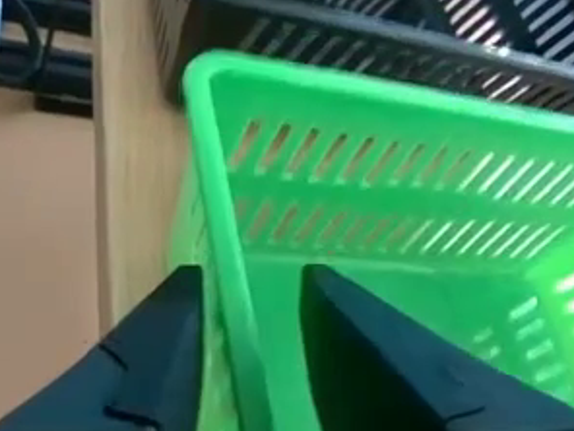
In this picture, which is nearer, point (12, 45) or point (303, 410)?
point (303, 410)

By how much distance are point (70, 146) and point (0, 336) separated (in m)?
0.12

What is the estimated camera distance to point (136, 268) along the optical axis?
0.543 ft

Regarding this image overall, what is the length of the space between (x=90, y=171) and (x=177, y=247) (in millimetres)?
218

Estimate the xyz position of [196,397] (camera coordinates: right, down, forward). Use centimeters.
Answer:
(-1.3, 2.6, 8.9)

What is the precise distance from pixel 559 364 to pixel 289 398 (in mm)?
108

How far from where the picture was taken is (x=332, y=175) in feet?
0.58

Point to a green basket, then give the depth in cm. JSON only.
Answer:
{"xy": [466, 235], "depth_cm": 21.5}

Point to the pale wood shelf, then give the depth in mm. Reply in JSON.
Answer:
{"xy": [134, 138], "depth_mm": 189}

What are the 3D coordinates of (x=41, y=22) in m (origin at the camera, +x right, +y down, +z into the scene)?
(-0.155, -0.122, 0.380)

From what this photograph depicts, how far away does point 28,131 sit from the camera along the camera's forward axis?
350 mm

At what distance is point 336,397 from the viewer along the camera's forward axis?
0.298 ft

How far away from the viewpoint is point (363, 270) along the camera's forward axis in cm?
21.2

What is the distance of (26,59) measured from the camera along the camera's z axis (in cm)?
36.1

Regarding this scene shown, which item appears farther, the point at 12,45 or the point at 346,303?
the point at 12,45

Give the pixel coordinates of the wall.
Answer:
[241,266]

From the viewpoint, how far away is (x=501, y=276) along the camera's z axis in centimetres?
23.7

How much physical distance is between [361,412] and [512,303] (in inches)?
6.49

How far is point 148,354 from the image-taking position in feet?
0.23

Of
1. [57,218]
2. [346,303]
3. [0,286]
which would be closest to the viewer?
[346,303]
